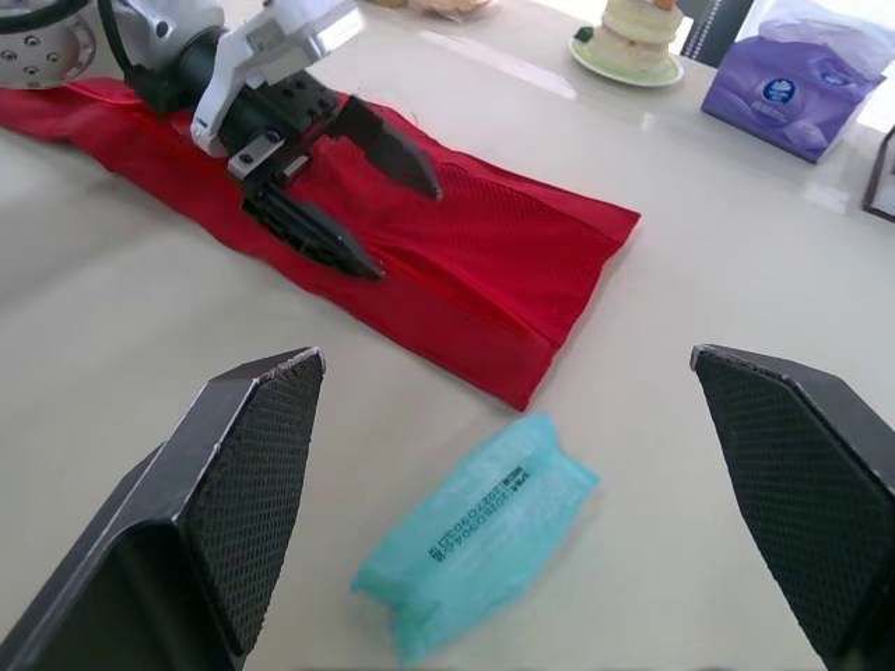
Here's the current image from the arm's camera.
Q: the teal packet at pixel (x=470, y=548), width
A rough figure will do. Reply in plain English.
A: To grasp the teal packet at pixel (x=470, y=548), the gripper must open about 51 mm.
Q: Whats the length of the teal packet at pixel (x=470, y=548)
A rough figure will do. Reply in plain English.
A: Along its longest axis, the teal packet at pixel (x=470, y=548) measures 94 mm.
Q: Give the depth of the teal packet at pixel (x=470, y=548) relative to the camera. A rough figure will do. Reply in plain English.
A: The image puts the teal packet at pixel (x=470, y=548) at a depth of 201 mm.
